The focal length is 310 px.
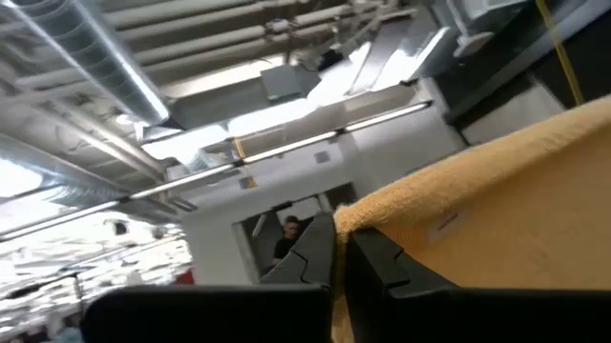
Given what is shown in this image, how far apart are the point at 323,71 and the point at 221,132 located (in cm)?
135.7

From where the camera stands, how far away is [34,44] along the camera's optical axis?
218.4 centimetres

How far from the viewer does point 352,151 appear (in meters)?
4.666

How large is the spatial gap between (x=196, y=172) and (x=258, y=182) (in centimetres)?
89.3

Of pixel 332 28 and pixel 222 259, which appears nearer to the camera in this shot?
pixel 332 28

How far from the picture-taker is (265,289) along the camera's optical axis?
1.43 inches

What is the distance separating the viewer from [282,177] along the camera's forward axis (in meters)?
4.628

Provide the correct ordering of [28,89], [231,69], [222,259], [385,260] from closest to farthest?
[385,260], [28,89], [231,69], [222,259]

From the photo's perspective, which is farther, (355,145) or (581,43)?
(355,145)

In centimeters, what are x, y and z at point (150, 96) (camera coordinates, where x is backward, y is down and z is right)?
(-255.0, -64.9, -131.1)

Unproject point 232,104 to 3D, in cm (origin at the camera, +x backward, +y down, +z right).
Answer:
(-326.9, -74.6, -80.1)

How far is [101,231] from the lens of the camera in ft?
14.857

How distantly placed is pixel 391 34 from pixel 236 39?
4.797ft

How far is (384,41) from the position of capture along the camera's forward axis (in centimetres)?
301.1

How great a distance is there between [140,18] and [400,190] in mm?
2740

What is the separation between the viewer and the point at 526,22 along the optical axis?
3.096 meters

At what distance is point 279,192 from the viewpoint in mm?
4588

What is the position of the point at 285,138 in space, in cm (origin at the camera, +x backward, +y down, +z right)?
(-448.3, -52.2, -32.1)

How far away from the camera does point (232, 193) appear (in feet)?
15.184

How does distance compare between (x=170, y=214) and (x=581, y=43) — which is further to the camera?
(x=170, y=214)

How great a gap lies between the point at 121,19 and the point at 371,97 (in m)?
3.221

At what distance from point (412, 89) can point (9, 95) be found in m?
4.571

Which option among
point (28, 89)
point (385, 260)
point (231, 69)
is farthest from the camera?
point (231, 69)
